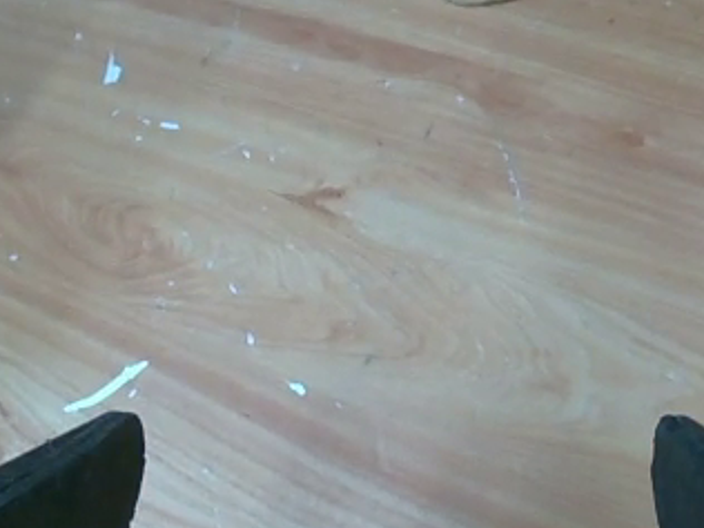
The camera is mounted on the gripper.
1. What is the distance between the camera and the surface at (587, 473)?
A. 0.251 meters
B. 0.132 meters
A.
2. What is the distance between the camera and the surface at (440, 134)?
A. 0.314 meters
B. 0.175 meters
A.
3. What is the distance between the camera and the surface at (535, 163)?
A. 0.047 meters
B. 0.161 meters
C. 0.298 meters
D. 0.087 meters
C.
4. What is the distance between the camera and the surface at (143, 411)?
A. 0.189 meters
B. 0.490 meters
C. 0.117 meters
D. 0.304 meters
D.
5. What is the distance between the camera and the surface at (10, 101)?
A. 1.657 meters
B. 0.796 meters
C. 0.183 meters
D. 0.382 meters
D.
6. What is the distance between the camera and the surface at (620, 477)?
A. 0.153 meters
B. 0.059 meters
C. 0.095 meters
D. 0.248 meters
D.
